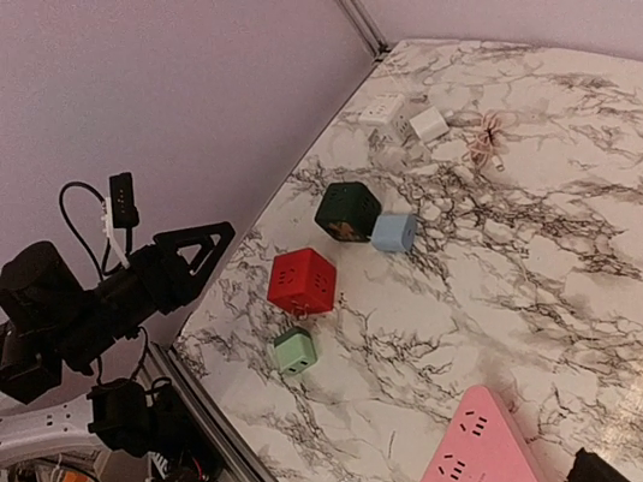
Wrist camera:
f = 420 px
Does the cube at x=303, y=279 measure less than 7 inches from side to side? yes
